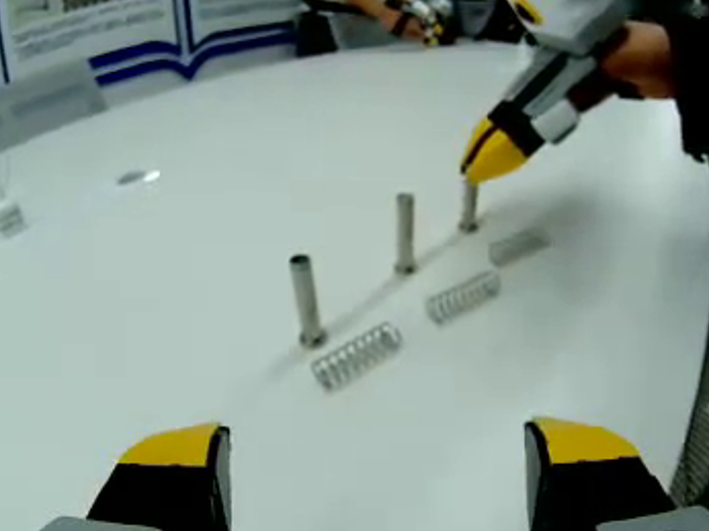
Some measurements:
* **pixel column 236, row 214 camera distance:** 39.6cm
* **pixel column 37, row 177 depth (from camera):** 54.6cm
* **distance from camera to pixel column 703, row 165:** 46.0cm
